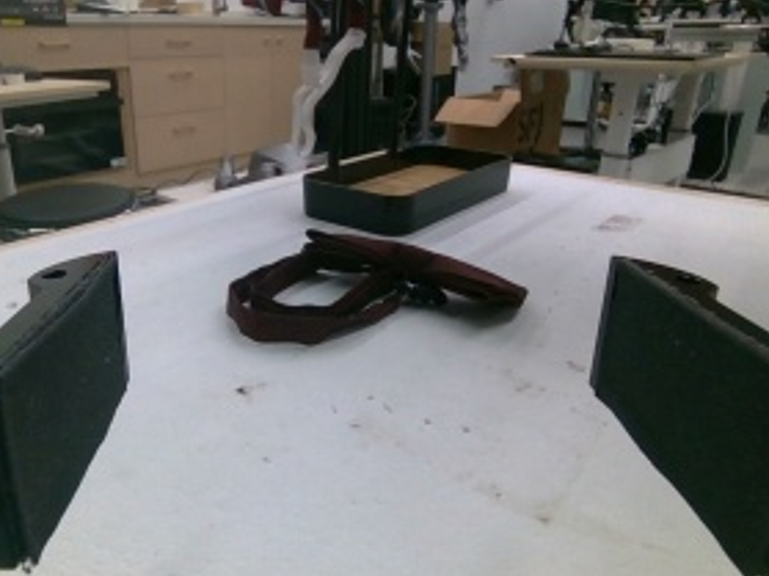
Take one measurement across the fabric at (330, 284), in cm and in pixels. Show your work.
Actual size ≈ 12.3 cm
Opposite edges: (226, 304), (456, 261)
Apparent size = sqrt((456 - 226)^2 + (304 - 261)^2) = 234 px
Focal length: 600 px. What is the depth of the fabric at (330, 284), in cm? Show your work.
Distance = focal length * actual size / apparent size = 600 * 12.3 / 234 = 31.5 cm
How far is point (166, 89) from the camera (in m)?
2.996
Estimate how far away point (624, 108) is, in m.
1.944
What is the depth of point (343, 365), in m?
0.265
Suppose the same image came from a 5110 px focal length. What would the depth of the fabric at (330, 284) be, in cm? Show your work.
Distance = focal length * actual size / apparent size = 5110 * 12.3 / 234 = 268.6 cm
